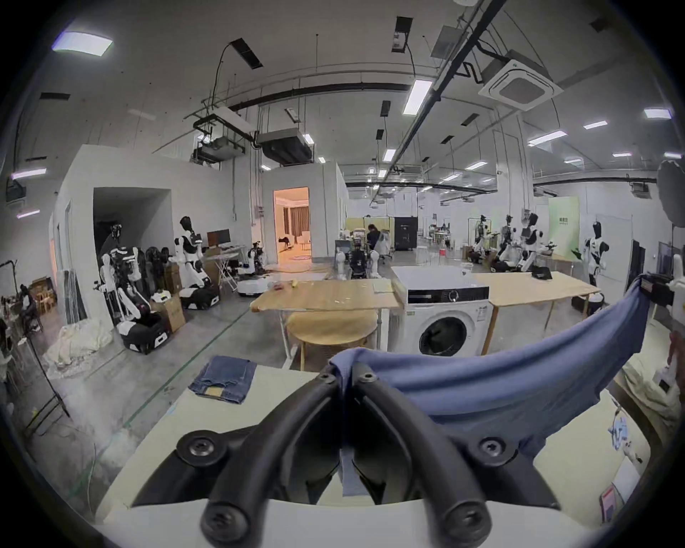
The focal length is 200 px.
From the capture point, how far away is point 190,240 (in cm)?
264.0

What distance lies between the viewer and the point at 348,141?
714.5 cm

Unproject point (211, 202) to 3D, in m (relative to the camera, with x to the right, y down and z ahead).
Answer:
(-3.480, -1.905, 4.453)

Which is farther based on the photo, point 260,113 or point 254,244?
point 260,113

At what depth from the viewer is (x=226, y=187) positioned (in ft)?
16.238

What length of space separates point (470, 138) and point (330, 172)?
496.8 centimetres

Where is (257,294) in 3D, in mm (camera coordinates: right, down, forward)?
(-1555, 370, 3505)

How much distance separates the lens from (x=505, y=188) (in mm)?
4601

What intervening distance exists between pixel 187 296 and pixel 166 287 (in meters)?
1.311

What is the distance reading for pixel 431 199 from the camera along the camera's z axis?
7.033m

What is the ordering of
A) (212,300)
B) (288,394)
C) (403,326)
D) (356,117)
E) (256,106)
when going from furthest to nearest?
(356,117) → (256,106) → (212,300) → (403,326) → (288,394)

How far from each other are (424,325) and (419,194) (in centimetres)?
724.0

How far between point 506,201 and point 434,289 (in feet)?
20.401

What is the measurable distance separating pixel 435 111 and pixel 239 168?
6.525 meters

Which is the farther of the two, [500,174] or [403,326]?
[500,174]

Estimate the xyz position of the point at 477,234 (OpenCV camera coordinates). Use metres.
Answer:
(4.414, -1.307, 5.674)

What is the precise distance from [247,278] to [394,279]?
2.951m

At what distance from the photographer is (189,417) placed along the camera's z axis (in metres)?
0.489

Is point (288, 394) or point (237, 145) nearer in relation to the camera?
point (288, 394)

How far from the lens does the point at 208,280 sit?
2.955m

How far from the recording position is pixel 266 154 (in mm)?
4354

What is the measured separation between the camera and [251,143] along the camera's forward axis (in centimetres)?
448.1

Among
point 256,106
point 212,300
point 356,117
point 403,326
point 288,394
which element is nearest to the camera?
point 288,394
